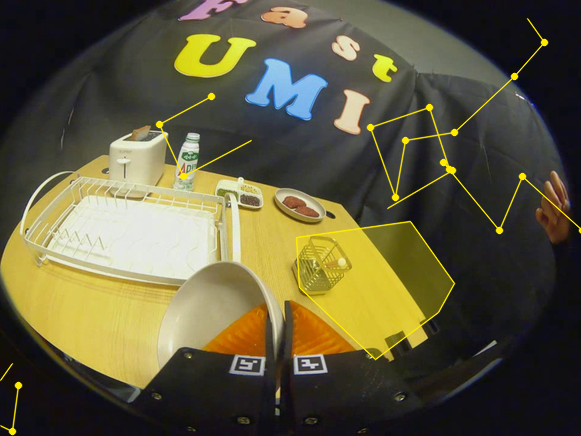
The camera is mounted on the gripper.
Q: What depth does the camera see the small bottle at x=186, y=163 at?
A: 16.2 inches.
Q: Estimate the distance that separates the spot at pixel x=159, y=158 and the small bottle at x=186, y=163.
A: 3.5 inches.
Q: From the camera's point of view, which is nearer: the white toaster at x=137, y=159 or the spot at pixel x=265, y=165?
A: The white toaster at x=137, y=159.
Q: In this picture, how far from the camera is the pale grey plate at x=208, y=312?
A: 7.1 inches.
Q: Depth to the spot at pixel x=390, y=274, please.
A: 19.9 inches.
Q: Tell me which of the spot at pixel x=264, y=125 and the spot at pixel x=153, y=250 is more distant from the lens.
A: The spot at pixel x=264, y=125.
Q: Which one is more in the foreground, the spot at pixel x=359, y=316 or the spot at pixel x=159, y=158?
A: The spot at pixel x=359, y=316.
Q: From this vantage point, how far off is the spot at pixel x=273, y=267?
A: 14.8 inches.
